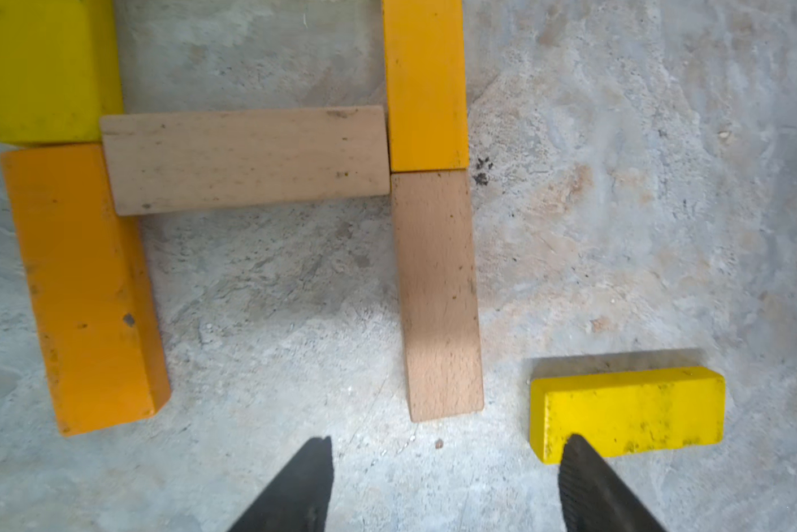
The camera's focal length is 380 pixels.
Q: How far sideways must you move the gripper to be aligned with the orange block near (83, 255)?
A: 4.6 inches to the left
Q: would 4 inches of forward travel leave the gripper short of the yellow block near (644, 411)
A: No
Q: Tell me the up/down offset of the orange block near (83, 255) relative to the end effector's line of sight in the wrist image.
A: 1.1 inches up
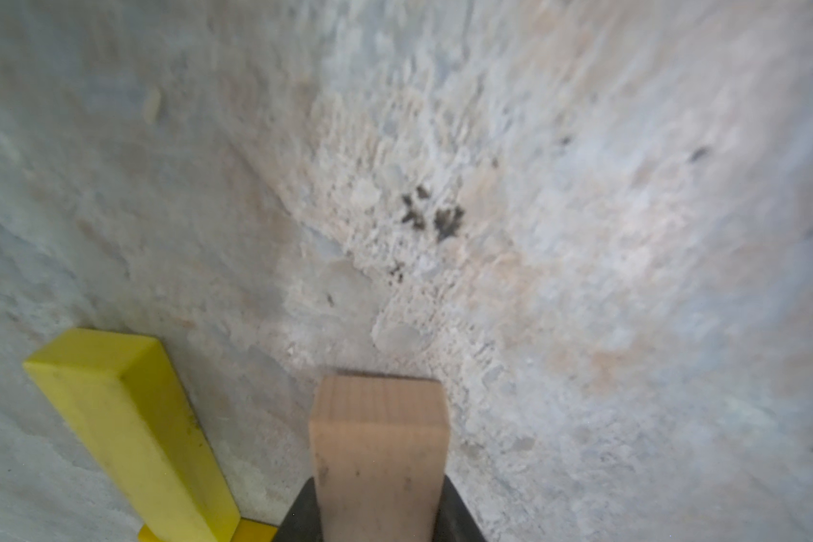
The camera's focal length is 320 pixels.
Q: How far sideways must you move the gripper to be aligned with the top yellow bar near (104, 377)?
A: 2.5 inches to the left
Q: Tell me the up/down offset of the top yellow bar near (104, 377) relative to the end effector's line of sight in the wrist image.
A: 1.6 inches up
